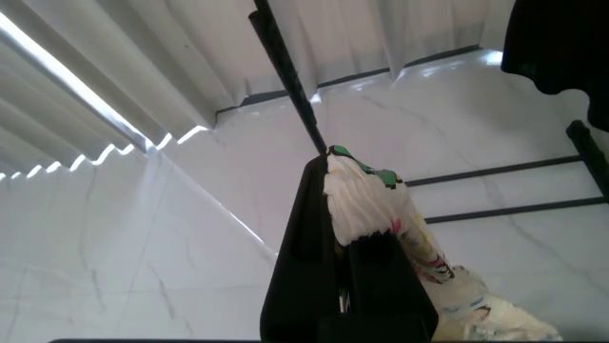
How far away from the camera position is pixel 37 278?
140.4cm

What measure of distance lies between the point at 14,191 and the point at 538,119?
2711mm

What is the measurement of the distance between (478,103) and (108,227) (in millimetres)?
1671

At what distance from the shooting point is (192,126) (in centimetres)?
161.4

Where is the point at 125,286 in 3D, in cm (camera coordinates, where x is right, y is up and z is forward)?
(-70.0, -44.8, 121.1)

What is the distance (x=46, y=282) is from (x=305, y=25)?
1.608 m

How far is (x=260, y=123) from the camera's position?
1.502 meters

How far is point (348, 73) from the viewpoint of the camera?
1.421 m

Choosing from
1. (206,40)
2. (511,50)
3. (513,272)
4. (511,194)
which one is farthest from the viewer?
(206,40)

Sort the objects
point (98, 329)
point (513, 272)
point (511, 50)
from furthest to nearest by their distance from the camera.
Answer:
point (98, 329), point (513, 272), point (511, 50)

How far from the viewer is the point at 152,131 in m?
1.637

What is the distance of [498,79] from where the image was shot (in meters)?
1.177

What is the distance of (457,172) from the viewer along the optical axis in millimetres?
1021

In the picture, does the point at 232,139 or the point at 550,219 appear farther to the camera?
the point at 232,139

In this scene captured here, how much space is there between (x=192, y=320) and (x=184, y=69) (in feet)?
3.527

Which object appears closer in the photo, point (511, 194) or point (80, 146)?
point (511, 194)

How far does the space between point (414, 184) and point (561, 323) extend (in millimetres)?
512

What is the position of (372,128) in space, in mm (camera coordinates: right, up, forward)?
(284, 180, 1253)

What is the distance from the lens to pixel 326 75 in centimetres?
144.0

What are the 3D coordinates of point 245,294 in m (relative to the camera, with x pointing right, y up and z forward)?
(-0.191, -0.407, 1.028)

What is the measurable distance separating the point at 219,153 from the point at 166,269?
0.560 meters

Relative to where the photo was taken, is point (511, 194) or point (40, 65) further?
point (40, 65)

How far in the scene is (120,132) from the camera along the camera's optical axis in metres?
1.601
